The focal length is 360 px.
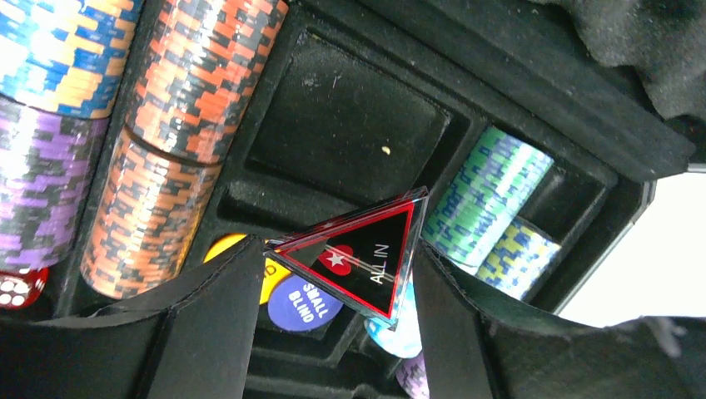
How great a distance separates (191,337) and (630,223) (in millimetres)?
231

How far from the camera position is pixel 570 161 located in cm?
18.6

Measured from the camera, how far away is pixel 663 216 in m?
0.282

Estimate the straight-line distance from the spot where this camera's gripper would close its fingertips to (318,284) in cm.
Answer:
2.0

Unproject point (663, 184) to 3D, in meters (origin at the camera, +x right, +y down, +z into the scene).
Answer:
(0.233, -0.015, 0.266)

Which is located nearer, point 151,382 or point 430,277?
point 151,382

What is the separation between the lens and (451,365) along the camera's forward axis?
0.087 meters

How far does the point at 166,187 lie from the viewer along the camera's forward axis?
0.451 feet

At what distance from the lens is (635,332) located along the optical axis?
0.035 metres

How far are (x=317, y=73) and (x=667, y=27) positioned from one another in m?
0.142

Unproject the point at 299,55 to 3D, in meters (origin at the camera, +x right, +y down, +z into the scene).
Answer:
(-0.024, -0.068, 0.164)

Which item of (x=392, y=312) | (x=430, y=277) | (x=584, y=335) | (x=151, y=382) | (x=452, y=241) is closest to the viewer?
(x=584, y=335)

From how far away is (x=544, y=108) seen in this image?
0.153 metres

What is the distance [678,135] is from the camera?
170mm

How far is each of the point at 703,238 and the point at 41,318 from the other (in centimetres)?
47.3

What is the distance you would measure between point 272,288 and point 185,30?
0.143 metres

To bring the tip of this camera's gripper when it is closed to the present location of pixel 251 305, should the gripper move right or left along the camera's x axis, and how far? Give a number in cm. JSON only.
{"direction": "left", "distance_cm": 2.9}

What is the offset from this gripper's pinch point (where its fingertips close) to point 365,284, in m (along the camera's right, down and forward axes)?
(0.011, 0.017, 0.002)

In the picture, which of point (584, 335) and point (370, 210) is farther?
point (370, 210)

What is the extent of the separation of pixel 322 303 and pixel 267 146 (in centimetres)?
10.4

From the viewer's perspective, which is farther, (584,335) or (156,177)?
(156,177)

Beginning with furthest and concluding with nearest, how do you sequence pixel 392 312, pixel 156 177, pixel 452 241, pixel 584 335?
pixel 452 241 → pixel 392 312 → pixel 156 177 → pixel 584 335

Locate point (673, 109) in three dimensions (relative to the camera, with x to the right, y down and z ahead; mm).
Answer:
(152, -45, 169)

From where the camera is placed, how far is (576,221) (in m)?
0.215

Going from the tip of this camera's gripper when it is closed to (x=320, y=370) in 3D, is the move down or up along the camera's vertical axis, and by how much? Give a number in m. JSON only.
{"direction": "down", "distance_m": 0.088}

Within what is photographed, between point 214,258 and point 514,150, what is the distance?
0.142m

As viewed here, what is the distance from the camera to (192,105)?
127mm
